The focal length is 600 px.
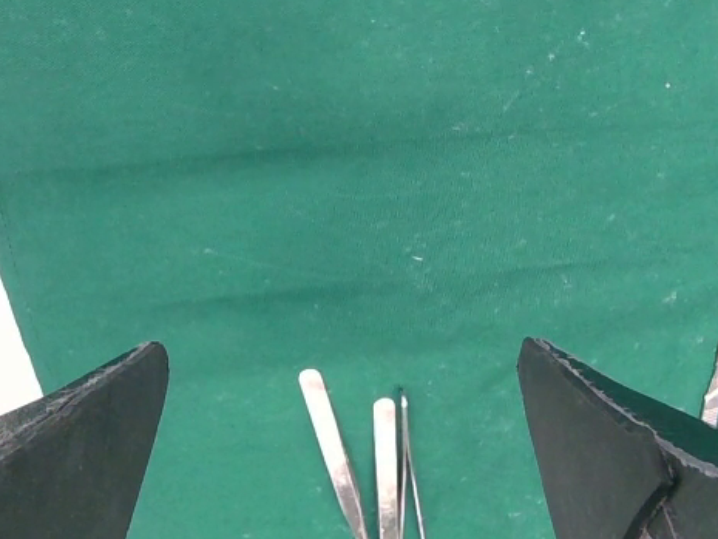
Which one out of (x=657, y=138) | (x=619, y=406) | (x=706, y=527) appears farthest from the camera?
(x=657, y=138)

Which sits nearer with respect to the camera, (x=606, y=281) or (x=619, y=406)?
(x=619, y=406)

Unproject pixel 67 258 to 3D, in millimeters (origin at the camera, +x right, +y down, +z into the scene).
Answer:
(-113, -4, 235)

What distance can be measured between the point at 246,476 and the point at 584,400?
0.22 m

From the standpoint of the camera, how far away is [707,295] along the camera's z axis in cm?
26.6

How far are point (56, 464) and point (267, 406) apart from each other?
18.0 cm

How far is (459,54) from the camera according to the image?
21.3 cm

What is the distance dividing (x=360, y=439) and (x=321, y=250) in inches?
3.90

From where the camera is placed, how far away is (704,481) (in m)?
0.07

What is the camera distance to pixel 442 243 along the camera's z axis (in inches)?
9.64

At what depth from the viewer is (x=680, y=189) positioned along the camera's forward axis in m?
0.24

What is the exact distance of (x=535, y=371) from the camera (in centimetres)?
13.4

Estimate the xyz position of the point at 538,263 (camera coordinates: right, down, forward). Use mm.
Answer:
(76, -3, 252)

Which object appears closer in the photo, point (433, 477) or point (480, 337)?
point (480, 337)

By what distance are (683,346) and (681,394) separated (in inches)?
1.15

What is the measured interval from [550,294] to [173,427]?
0.582 feet

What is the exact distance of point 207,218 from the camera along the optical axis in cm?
23.3

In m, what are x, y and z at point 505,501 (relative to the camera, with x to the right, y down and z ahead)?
(0.076, 0.119, 0.311)

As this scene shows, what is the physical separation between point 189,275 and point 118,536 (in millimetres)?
134

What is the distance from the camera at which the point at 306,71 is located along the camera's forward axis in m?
0.21

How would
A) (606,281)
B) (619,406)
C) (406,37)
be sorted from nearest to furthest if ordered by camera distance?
1. (619,406)
2. (406,37)
3. (606,281)

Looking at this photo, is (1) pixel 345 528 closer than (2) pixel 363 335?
No

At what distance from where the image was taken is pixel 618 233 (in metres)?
0.25
